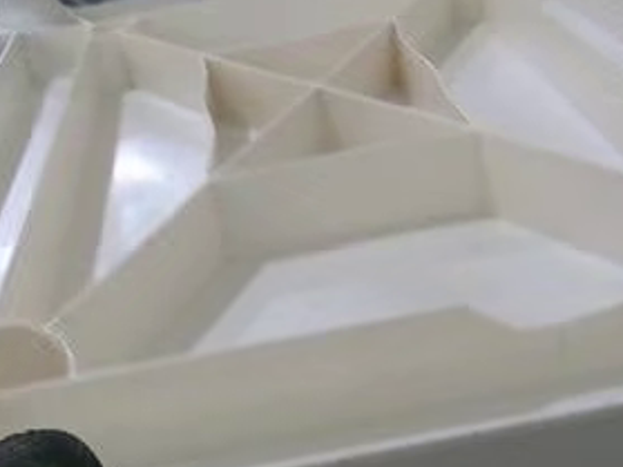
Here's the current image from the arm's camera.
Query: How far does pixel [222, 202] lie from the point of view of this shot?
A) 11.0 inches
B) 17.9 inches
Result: A
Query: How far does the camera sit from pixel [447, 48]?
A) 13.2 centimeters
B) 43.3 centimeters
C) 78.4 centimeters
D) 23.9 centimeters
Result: B
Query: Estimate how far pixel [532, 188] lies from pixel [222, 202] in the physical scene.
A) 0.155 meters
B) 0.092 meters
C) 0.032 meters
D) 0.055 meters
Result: B
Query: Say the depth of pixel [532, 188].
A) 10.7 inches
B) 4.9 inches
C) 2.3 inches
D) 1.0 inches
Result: A
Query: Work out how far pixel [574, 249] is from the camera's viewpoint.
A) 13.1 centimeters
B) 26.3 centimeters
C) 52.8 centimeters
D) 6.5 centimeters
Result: B
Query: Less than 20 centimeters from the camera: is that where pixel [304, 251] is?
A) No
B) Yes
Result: A
